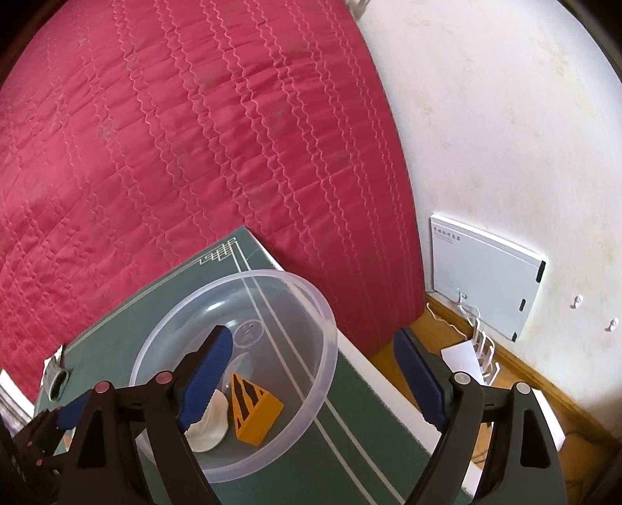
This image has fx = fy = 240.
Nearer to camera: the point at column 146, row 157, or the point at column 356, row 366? point at column 356, row 366
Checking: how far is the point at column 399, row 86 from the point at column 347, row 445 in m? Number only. 0.741
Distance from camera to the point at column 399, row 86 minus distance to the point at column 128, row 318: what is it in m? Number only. 0.137
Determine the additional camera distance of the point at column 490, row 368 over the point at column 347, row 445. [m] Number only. 0.492
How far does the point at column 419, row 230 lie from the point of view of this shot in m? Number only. 0.775
